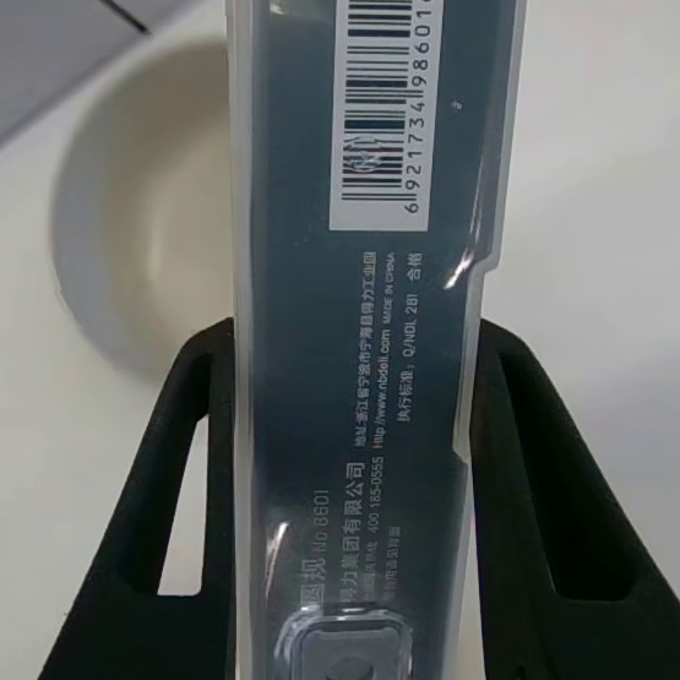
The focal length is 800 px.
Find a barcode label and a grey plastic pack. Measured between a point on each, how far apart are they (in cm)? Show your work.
Barcode label: pixel (384, 86), depth ≈ 10.4 cm
Grey plastic pack: pixel (362, 341), depth ≈ 11.6 cm
Difference across the image ≈ 3.3 cm
Depth difference = 11.6 − 10.4 = 1.2 cm
Total distance = √(difference across the image² + depth difference²) = √(3.3² + 1.2²) = 3.5 cm
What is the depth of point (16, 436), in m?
0.367
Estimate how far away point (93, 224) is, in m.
0.302
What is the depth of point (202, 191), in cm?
31.3
